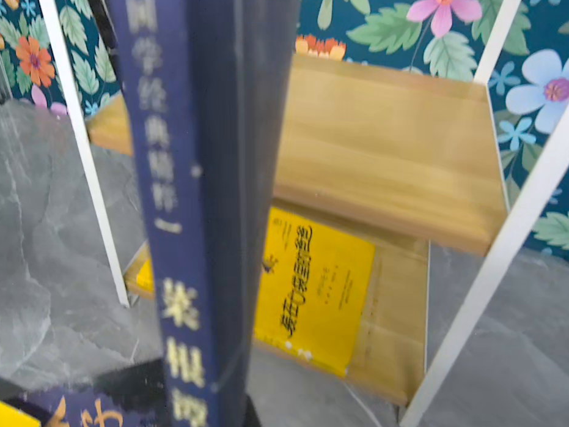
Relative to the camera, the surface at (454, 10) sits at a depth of 464 mm.
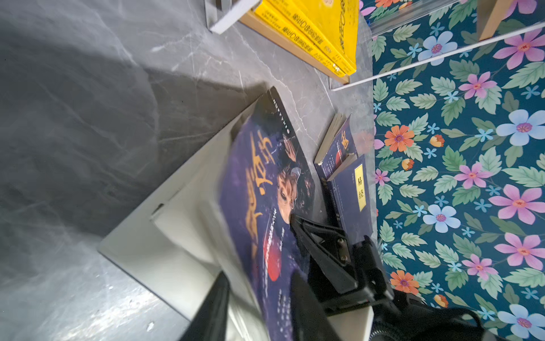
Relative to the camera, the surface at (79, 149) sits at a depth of 112 mm.
